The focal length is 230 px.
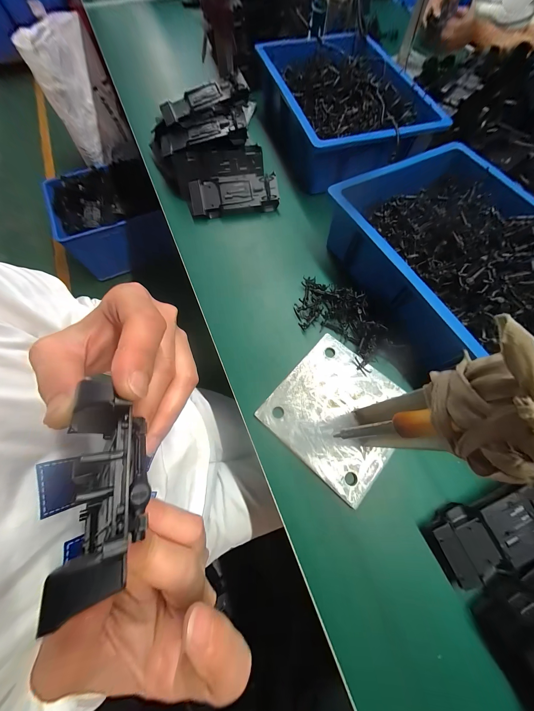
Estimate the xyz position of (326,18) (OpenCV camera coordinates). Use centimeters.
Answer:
(18.3, -103.1, 69.1)

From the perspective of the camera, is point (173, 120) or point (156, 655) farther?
point (173, 120)

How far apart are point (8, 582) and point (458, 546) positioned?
0.460 metres

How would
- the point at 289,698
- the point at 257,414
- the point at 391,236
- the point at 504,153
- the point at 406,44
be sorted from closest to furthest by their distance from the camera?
the point at 257,414
the point at 391,236
the point at 504,153
the point at 289,698
the point at 406,44

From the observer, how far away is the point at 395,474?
35.5 cm

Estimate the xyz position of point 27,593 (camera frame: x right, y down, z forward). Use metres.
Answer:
(-0.181, 0.180, 0.171)

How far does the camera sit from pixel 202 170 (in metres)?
0.507

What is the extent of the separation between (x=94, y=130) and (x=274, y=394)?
208.8 cm

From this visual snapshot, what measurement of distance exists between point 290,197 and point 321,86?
12.42 inches

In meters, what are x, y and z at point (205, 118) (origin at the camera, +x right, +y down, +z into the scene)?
(-0.141, -0.545, 0.519)

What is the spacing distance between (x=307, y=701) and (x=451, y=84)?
167.9cm

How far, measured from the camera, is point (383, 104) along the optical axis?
1.751 feet

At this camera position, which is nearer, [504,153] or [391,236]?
[391,236]

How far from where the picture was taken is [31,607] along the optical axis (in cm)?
17.4

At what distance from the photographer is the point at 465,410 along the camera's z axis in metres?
0.152

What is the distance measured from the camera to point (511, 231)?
37.0cm

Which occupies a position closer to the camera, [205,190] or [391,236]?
[391,236]

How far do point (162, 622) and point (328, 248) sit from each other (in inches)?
22.54

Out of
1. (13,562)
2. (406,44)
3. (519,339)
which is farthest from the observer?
(406,44)

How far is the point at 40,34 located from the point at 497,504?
243.3 cm

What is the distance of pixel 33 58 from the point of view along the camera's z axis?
1.156 meters

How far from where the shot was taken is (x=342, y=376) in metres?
0.386

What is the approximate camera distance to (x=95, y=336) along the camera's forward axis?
0.484ft
